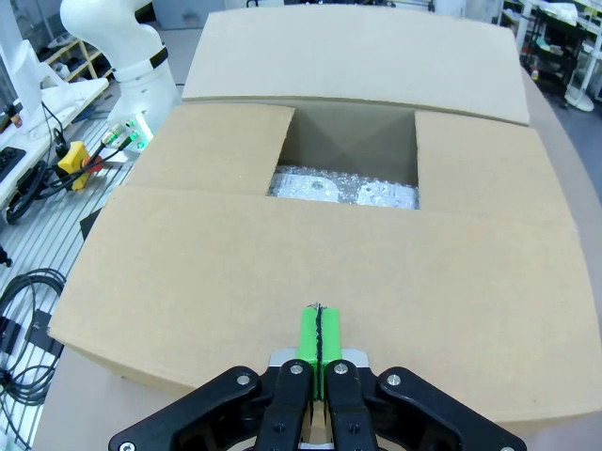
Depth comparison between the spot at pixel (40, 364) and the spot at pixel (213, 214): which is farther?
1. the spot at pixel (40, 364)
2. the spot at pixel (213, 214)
1

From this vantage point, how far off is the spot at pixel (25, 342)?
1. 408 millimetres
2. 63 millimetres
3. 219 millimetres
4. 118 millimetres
1

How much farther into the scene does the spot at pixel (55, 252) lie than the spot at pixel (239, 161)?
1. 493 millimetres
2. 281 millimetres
2

